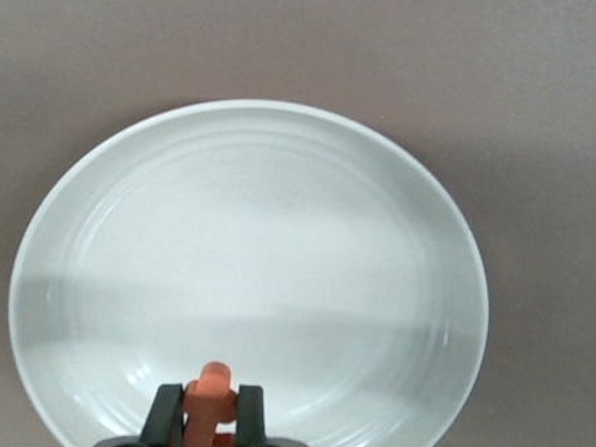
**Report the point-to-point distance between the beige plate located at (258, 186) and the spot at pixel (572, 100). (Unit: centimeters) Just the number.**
13.2

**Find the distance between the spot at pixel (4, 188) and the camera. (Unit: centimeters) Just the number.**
21.5

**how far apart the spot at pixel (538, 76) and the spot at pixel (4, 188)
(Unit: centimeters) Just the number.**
22.5

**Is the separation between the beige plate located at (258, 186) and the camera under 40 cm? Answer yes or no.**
Yes

